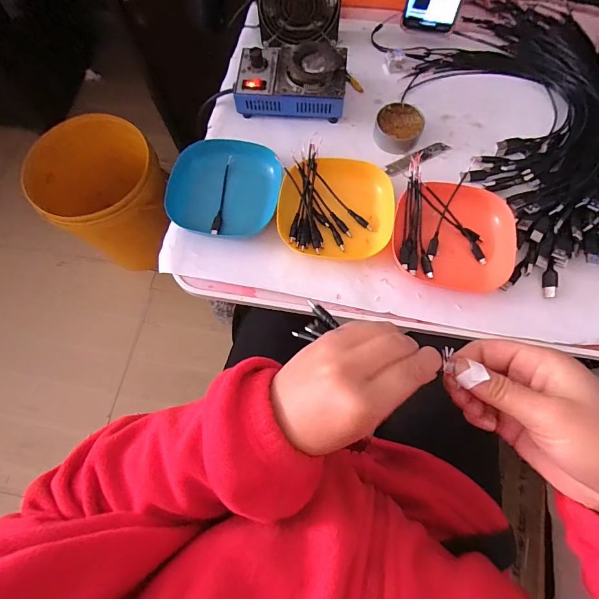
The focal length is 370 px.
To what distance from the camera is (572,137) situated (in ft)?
1.59

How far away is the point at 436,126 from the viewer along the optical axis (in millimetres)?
523

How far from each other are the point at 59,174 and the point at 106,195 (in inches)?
6.02

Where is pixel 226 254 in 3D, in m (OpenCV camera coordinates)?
(-0.090, -0.056, 0.456)

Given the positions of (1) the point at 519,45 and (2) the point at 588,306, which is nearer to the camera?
(2) the point at 588,306

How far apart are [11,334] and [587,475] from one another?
1.30 metres

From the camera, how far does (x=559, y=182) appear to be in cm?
45.4

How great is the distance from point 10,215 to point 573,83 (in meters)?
1.42

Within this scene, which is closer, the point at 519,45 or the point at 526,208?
the point at 526,208

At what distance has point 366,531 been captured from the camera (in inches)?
10.07

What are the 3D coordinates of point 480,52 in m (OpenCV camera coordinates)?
(0.272, -0.371, 0.552)

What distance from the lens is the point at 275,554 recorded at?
230 mm

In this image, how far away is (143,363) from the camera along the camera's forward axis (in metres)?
0.93

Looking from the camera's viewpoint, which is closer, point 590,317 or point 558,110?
point 590,317

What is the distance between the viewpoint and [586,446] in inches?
7.93

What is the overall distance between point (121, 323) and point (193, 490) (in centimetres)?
105.2

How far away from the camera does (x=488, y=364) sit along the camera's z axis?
0.26 meters

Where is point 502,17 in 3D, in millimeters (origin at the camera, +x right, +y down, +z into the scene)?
(312, -432, 564)

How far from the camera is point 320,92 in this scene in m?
0.50

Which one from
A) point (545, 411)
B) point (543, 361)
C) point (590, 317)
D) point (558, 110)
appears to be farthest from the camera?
point (558, 110)

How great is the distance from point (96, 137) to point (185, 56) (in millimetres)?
310

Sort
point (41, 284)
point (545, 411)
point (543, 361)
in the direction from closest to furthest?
point (545, 411) → point (543, 361) → point (41, 284)

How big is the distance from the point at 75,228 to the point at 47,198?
0.707ft
